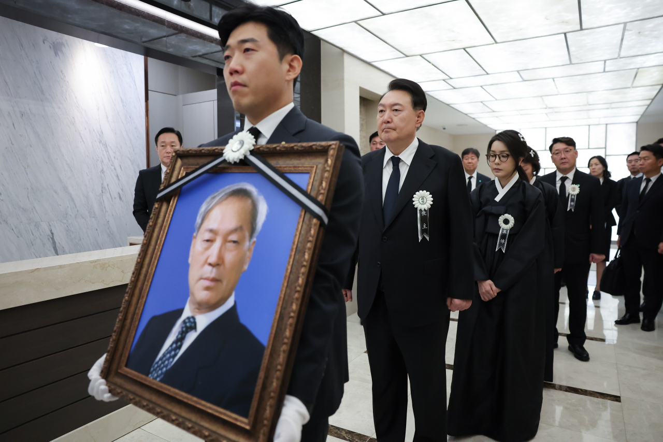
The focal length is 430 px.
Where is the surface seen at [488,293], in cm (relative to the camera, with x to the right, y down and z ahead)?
(87, 40, 236)

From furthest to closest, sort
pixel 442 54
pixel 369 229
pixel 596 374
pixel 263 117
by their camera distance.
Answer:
pixel 442 54, pixel 596 374, pixel 369 229, pixel 263 117

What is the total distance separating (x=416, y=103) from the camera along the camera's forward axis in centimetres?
200

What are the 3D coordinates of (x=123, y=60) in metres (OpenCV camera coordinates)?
(-2.79, -2.15, 5.74)

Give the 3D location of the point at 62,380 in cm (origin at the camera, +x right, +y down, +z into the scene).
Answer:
(-136, 81, 217)

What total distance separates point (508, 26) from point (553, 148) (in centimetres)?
204

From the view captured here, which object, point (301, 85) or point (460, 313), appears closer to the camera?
point (460, 313)

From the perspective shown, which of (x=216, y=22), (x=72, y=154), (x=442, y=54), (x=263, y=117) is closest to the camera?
(x=263, y=117)

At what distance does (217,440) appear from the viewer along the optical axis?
0.75 m

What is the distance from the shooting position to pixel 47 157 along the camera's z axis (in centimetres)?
485

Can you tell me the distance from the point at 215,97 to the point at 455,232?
5936 millimetres

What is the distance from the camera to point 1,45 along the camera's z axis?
4422 mm

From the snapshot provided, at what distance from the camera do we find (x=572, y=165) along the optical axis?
3.93 meters

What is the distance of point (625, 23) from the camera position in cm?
510

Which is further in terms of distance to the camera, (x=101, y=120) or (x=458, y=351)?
(x=101, y=120)

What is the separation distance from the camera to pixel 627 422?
2566 millimetres

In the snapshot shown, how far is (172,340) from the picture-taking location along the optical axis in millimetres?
887

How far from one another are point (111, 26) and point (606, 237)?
6.29m

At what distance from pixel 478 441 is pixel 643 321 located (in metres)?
3.16

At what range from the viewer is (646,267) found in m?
4.54

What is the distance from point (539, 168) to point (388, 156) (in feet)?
6.19

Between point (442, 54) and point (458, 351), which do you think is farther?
point (442, 54)

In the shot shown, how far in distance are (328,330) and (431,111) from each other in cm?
1046
